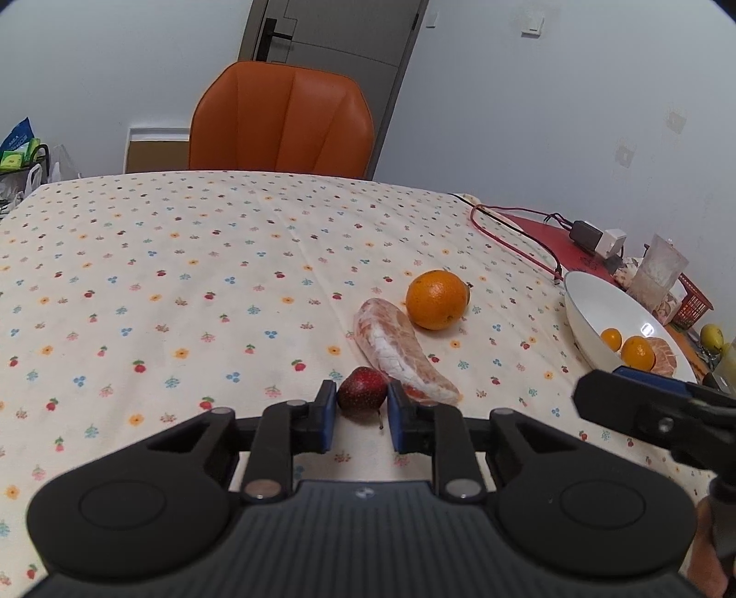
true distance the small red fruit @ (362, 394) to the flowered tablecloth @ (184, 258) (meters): 0.18
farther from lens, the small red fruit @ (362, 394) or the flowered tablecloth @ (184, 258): flowered tablecloth
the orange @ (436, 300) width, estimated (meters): 0.04
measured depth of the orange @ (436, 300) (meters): 0.22
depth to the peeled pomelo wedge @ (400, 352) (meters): 0.19
